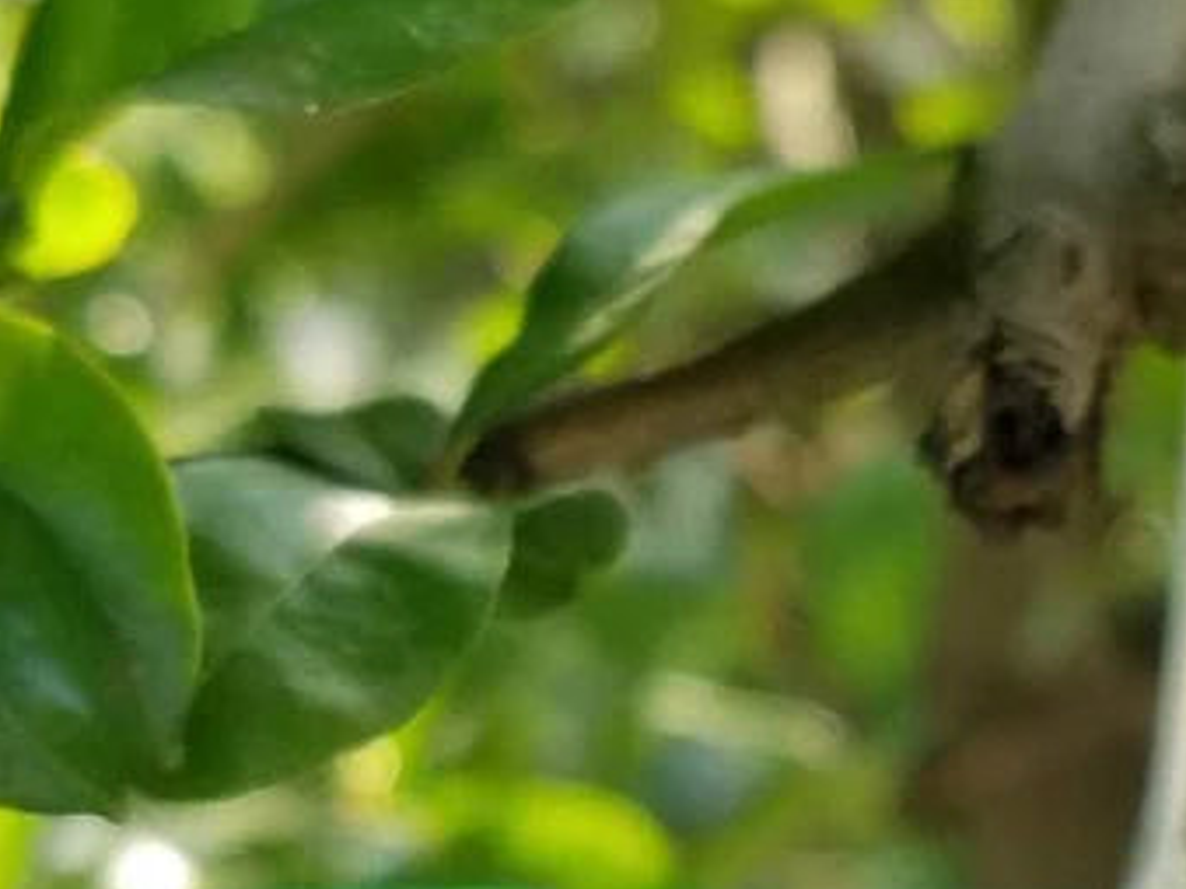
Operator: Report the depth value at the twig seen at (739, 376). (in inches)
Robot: about 13.7in
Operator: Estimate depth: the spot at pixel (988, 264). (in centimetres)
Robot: about 34.3cm
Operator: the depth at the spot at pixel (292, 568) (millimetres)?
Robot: about 323mm
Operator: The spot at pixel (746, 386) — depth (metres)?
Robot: about 0.348m
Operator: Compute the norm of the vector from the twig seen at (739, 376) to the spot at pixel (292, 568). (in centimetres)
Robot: about 4.0cm
